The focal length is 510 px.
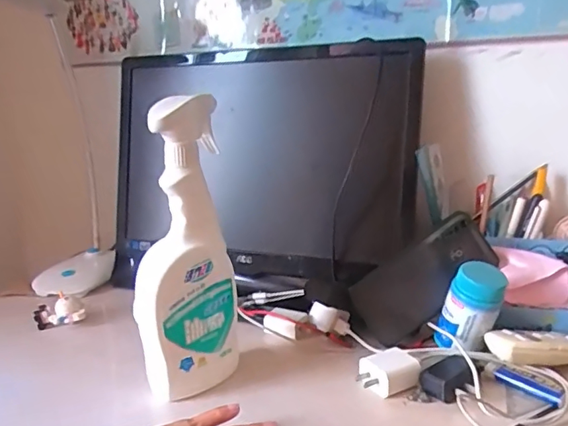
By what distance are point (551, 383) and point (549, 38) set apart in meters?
0.382

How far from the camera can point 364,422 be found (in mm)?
453

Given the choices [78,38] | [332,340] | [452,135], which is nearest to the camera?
[332,340]

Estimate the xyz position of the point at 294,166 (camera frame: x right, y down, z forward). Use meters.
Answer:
(0.014, -0.063, 0.695)

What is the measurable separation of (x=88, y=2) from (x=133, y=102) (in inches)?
6.15

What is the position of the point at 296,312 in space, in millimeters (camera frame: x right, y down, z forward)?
(15, 119, 614)

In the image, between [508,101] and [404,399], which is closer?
[404,399]

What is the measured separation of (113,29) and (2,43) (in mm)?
147

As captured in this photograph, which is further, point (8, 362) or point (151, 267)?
point (8, 362)

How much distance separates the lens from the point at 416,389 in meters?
0.487

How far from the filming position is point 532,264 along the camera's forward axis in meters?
0.569

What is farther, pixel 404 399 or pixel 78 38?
pixel 78 38

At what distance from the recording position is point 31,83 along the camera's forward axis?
76.8cm

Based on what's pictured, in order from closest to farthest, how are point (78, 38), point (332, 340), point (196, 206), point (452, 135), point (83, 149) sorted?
point (196, 206), point (332, 340), point (452, 135), point (78, 38), point (83, 149)

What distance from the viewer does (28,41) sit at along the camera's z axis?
68.9cm

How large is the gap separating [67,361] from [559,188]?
2.034 feet

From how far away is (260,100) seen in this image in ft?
2.214

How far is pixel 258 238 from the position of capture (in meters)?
0.728

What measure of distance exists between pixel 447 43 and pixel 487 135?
123 mm

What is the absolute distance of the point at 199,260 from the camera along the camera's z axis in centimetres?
46.6

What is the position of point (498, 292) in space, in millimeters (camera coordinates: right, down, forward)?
(210, 78, 506)

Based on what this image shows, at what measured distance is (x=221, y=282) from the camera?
0.491 metres

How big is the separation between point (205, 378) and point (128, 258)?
31.1 cm
